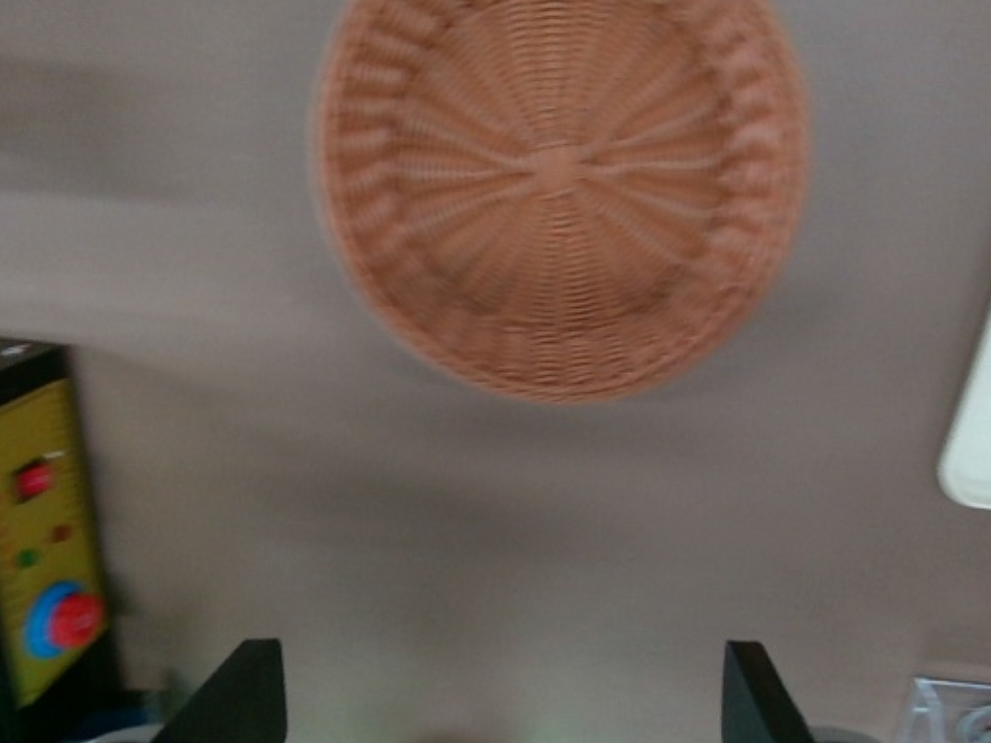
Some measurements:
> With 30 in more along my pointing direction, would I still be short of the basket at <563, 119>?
Nope.
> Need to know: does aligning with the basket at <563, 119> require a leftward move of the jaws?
Nope.
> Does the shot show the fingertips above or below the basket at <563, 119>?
Below.
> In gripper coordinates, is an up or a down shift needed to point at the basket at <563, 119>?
Up.
